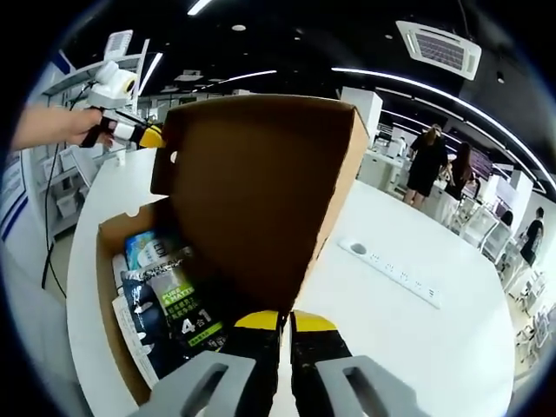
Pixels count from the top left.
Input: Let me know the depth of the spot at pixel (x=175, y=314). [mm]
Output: 145 mm.
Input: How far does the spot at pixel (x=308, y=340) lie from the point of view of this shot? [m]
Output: 0.073 m.
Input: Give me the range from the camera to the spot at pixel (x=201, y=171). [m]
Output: 0.207 m.
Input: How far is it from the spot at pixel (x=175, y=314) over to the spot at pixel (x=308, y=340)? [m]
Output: 0.146 m.
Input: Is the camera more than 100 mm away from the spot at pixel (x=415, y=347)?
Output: Yep.
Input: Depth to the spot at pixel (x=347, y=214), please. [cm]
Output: 55.0 cm.
